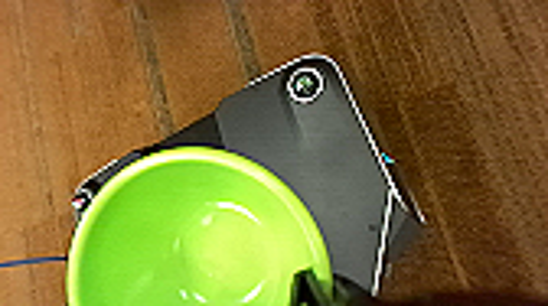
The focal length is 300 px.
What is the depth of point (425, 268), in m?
0.620
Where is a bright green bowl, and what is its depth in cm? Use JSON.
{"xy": [197, 236], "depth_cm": 16.4}
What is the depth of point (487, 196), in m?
0.588
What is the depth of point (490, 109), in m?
0.590
